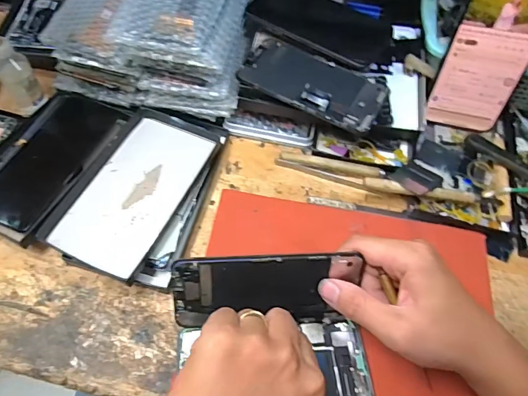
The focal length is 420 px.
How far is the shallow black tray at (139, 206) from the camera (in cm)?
41.0
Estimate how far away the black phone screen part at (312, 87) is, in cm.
42.5
